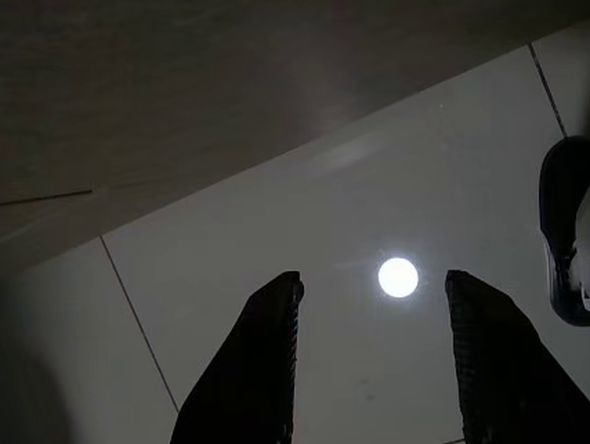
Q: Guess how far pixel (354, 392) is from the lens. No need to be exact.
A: 686 mm.
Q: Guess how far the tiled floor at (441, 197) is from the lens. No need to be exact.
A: 613 mm.
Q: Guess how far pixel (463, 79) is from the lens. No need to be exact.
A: 582 mm.
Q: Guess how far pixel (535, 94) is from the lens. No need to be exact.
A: 567 mm.
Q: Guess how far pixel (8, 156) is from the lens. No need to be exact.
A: 227 mm.
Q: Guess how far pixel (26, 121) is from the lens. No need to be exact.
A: 193 mm.
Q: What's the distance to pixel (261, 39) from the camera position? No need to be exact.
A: 200 mm.
